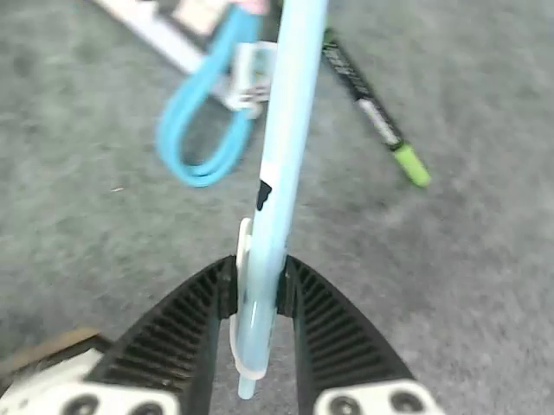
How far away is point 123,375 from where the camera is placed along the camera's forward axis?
80 millimetres

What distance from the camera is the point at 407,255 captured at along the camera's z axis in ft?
0.780

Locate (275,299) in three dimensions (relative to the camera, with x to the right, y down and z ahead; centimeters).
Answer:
(-0.3, 3.0, 12.9)

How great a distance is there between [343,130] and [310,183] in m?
0.035

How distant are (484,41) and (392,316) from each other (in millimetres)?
170

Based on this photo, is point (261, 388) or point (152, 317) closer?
point (152, 317)

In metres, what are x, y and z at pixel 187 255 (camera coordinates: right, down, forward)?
(-0.054, 0.026, 0.216)

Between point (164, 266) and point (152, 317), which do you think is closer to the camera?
point (152, 317)

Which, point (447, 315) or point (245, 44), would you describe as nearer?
point (245, 44)

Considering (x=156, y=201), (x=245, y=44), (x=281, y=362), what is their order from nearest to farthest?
(x=245, y=44), (x=156, y=201), (x=281, y=362)

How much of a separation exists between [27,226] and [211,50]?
5.11 inches

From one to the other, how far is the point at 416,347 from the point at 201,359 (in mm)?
198

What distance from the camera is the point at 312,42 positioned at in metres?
0.105

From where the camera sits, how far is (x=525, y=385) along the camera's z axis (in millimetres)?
271

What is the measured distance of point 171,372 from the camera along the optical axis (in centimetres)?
8.3

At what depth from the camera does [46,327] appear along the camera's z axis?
0.211m

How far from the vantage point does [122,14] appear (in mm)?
185

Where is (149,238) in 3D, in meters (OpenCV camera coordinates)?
(-0.073, 0.016, 0.211)

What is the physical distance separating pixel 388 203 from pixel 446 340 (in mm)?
101

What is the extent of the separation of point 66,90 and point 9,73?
1.05 inches

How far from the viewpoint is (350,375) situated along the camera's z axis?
8.4 centimetres

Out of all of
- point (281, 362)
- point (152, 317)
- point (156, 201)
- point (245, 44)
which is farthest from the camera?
point (281, 362)

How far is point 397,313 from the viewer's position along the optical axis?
0.800 ft
